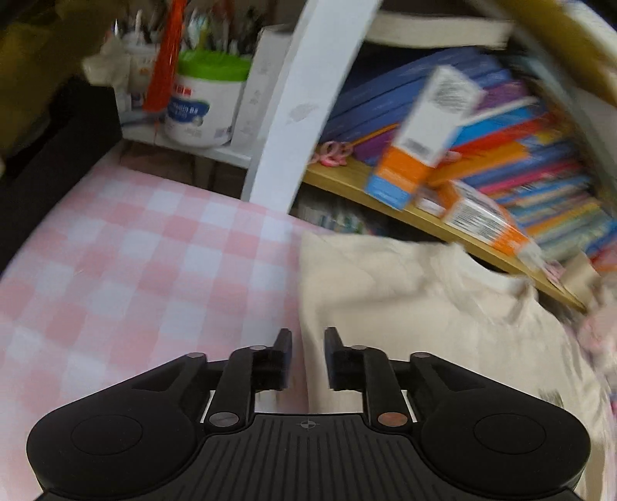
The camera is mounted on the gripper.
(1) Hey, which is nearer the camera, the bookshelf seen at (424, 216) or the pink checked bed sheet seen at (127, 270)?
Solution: The pink checked bed sheet.
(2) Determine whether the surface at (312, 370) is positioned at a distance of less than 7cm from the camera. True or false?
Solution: False.
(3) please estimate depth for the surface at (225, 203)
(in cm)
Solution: 24.8cm.
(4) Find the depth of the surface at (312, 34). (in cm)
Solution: 15.1cm.
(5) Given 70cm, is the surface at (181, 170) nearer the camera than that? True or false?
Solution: True.
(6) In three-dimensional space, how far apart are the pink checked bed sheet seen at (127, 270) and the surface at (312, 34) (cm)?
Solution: 20.8cm.
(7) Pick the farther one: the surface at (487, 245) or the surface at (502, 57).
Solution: The surface at (487, 245).
